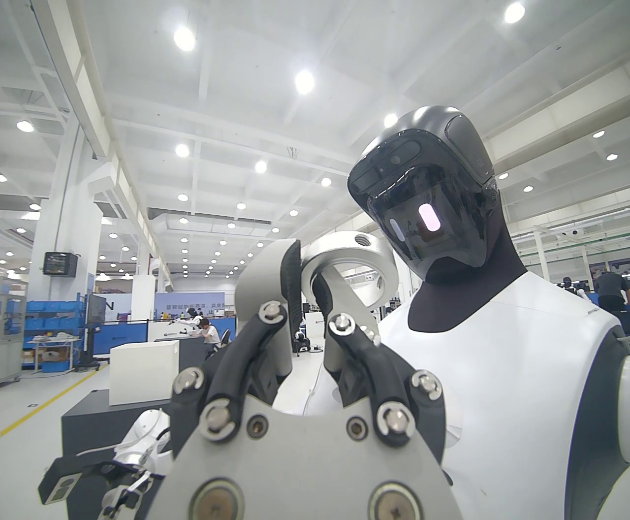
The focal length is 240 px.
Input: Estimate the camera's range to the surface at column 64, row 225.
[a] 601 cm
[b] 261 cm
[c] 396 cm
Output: [c] 396 cm
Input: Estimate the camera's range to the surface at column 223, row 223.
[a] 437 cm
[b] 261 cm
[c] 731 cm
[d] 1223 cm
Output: [c] 731 cm
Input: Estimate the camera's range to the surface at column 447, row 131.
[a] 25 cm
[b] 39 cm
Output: [a] 25 cm
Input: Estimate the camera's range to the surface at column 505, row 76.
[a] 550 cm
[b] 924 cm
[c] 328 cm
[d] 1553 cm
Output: [c] 328 cm
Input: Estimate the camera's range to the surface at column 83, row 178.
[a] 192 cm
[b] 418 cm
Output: [b] 418 cm
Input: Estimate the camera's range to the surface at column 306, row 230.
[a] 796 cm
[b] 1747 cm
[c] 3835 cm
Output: [a] 796 cm
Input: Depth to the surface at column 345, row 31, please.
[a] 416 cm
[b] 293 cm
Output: [b] 293 cm
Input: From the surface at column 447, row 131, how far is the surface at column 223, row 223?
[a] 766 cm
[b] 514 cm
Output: [a] 766 cm
